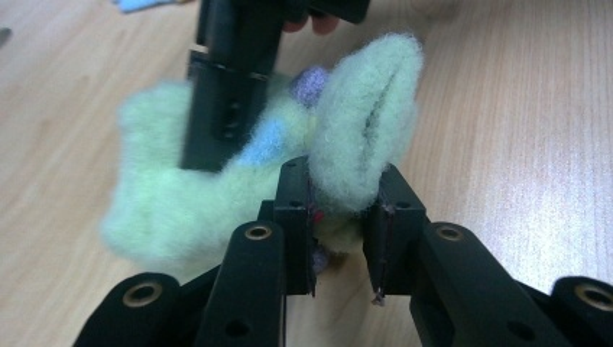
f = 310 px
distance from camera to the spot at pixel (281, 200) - 8 centimetres.
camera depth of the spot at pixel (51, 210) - 17 centimetres.
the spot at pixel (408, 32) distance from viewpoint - 17 centimetres.
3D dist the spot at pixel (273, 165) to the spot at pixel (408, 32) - 12 centimetres.
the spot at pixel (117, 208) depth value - 9 centimetres.
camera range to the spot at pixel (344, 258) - 12 centimetres.
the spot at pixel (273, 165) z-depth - 10 centimetres.
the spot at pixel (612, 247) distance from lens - 10 centimetres.
